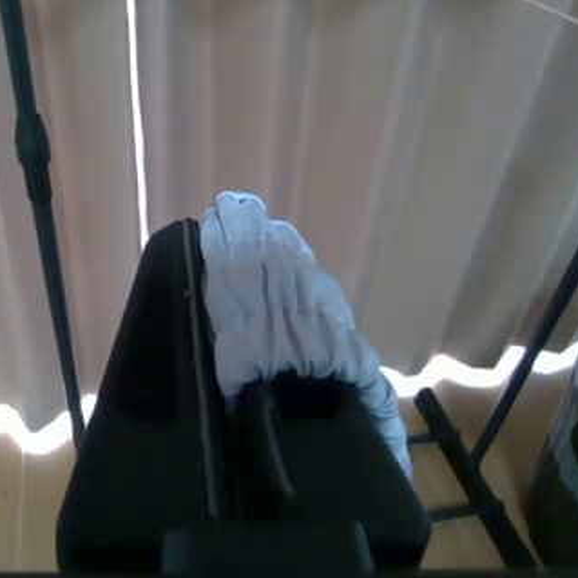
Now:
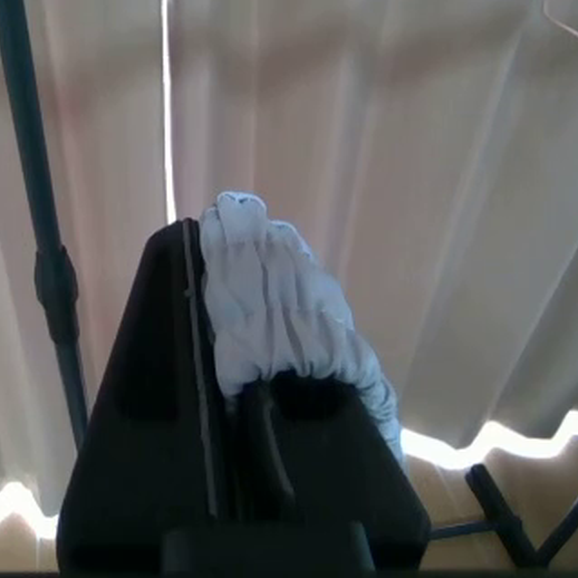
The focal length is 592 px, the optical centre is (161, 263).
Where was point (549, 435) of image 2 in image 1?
[491, 366]
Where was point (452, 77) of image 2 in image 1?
[377, 9]
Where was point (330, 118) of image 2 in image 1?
[273, 43]
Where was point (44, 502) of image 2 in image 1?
[29, 420]
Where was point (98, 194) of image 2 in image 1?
[75, 112]
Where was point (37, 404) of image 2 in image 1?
[21, 315]
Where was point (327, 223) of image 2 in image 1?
[275, 142]
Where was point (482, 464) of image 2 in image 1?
[429, 389]
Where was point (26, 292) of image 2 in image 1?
[11, 201]
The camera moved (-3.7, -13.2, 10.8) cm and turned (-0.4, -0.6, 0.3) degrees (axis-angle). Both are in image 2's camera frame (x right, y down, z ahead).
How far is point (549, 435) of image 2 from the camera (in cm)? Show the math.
Same point in image 1: (491, 366)
Lens distortion: too large to triangulate
Depth ~ 119.0 cm
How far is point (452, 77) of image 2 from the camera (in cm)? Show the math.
Same point in image 1: (377, 9)
Lens distortion: small
With the camera's turn undone = (377, 9) rotated by (0.4, 0.6, -0.3) degrees = (383, 2)
Shift in y = 2 - 77 = -75 px
Pixels from centre = 2 - 263 = -261 px
Depth = (focal length * move down - pixels from centre * move ahead) / shift = (592 * (-13.2) - (-261) * 10.8) / (-75) = (-7814.4 - (-2818.8)) / (-75) = -4995.6 / (-75) = 66.6 cm
